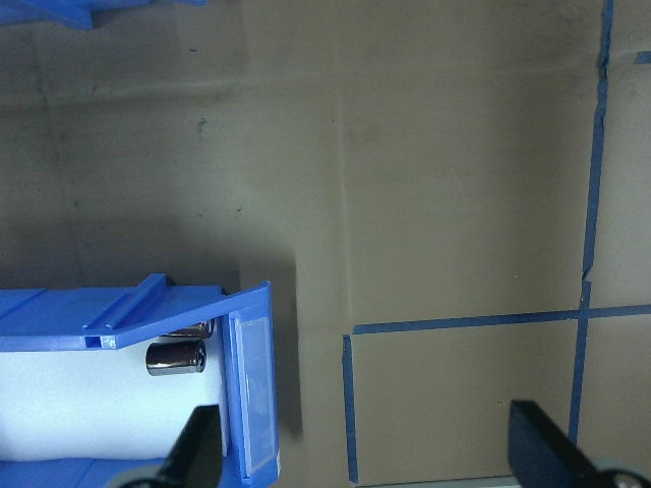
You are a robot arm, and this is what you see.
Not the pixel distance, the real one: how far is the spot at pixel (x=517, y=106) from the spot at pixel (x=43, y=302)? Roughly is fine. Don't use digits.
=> Forty-five centimetres
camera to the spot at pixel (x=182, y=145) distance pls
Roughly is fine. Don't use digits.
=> Forty-two centimetres
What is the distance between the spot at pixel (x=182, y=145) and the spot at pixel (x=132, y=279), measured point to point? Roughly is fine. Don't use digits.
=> Fourteen centimetres
